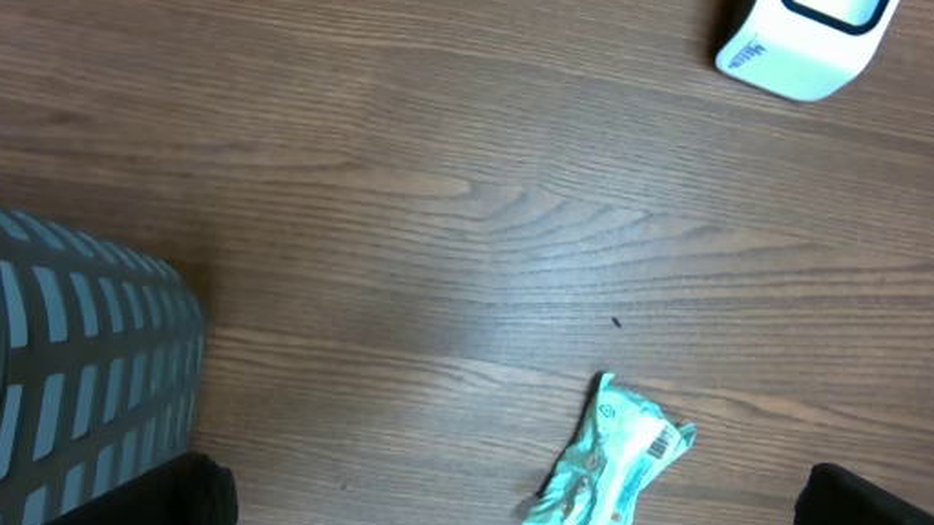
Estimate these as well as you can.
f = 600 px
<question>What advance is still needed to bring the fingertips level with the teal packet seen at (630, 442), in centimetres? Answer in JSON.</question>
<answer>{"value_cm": 23.8}</answer>
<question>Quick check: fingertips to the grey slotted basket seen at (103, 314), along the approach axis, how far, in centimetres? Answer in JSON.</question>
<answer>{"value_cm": 12.2}</answer>
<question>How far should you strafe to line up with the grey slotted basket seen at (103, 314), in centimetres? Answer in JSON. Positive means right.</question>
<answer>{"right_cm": -15.3}</answer>
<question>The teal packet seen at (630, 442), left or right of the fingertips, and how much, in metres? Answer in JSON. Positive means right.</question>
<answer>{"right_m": 0.079}</answer>
